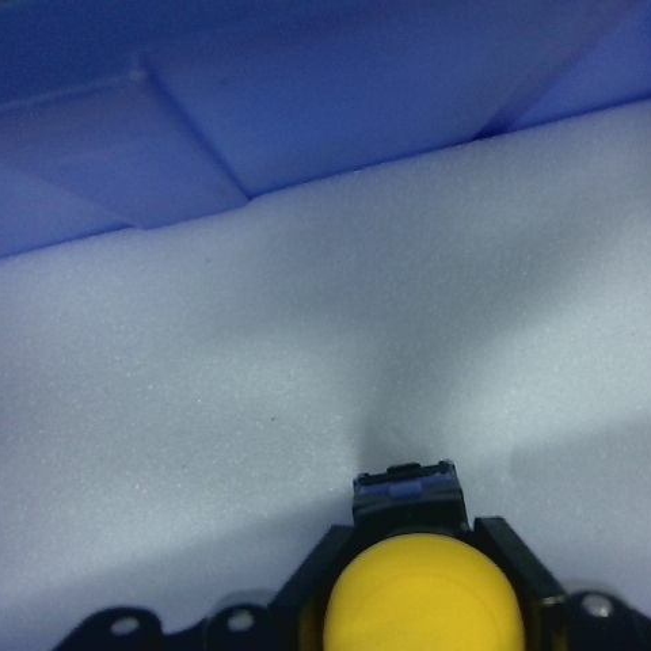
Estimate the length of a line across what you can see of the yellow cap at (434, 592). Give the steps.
Real span ≈ 3.6 cm
Opposite edges: (332, 592), (513, 592)
Span in pixels = 513 - 332 = 181 px
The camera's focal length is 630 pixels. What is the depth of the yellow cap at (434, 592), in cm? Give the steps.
Depth = focal length × real span / span in pixels = 630 × 3.6 / 181 = 12.5 cm
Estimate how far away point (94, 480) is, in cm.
19.3
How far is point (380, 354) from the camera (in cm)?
19.9
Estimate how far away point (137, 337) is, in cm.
19.3
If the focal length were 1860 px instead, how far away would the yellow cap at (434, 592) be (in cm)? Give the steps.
Depth = focal length × real span / span in pixels = 1860 × 3.6 / 181 = 37.0 cm
